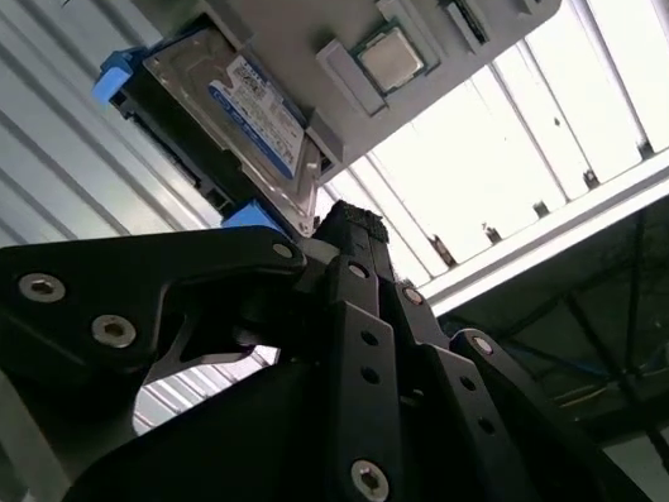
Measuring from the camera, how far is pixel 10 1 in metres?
0.318

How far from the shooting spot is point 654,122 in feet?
1.152

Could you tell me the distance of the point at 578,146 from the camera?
364mm

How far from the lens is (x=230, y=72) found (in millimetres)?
264

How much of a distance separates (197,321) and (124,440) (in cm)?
3.6

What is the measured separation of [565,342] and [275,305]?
1.527 meters

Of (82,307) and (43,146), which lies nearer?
(82,307)

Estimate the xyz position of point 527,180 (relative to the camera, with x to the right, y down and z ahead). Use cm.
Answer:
(14.4, -5.3, 37.7)

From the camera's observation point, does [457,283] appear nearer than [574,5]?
No

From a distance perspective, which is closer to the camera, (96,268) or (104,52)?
(96,268)

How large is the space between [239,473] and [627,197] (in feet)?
1.303

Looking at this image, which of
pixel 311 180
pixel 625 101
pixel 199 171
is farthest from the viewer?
pixel 625 101

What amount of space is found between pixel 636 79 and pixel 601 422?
1526 mm

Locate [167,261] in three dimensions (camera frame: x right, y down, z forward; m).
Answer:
(-0.032, 0.002, 0.094)

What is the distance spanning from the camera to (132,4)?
1.042 feet

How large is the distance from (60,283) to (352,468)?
0.171ft

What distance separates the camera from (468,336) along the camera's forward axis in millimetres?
122

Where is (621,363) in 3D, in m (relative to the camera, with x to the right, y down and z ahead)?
(0.831, 0.327, 1.457)

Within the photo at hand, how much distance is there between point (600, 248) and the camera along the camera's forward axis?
131.5 cm

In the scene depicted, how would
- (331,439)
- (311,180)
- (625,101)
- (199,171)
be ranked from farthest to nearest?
(625,101), (311,180), (199,171), (331,439)

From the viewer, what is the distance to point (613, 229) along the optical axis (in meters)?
1.289

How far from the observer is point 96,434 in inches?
2.75

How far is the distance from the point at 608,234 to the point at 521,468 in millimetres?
1392
